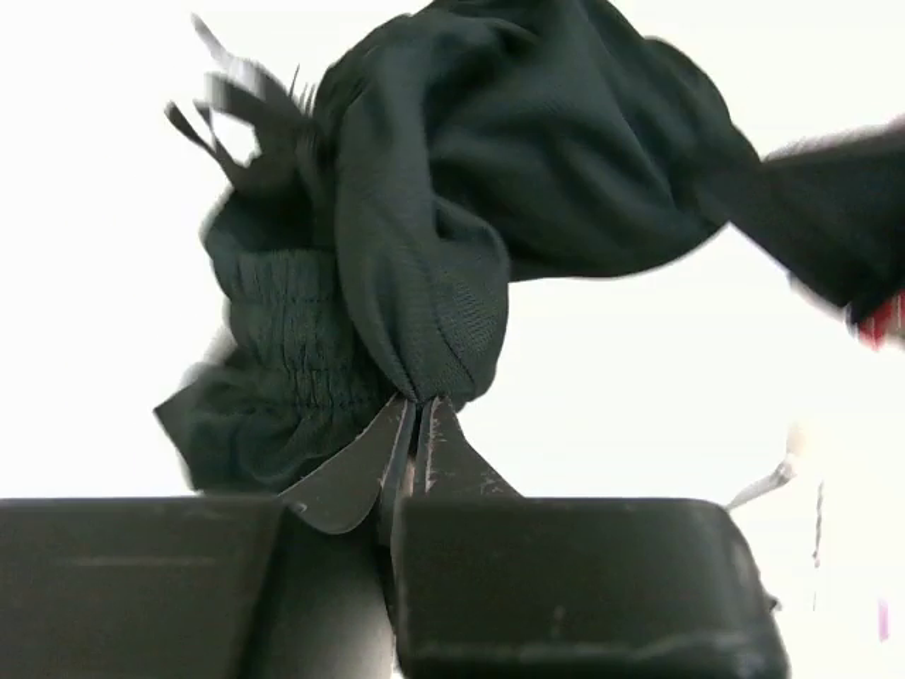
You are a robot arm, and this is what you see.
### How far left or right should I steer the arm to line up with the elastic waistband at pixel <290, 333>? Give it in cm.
left by 4.1 centimeters

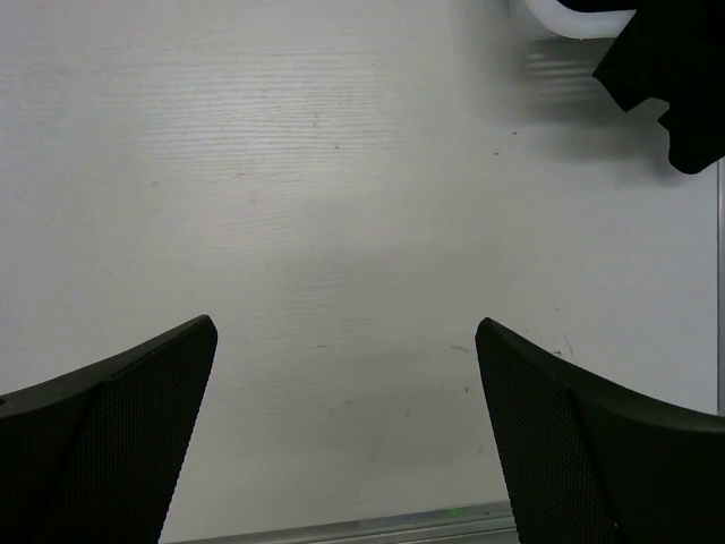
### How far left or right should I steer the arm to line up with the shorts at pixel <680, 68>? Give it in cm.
right by 18.9 centimeters

